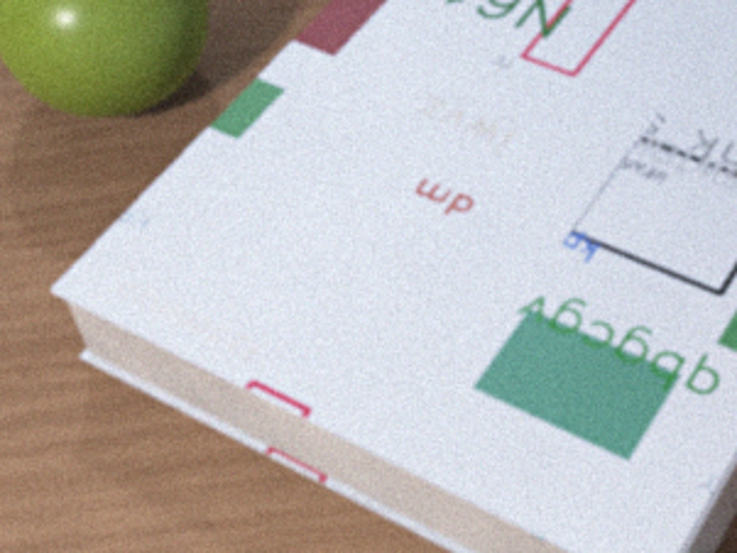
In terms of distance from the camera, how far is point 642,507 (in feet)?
1.023

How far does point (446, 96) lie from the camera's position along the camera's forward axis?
15.56 inches

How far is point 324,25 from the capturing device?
0.418 m

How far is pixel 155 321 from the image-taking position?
359 millimetres

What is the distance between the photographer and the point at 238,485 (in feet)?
1.184

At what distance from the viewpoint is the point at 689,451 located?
31.9cm
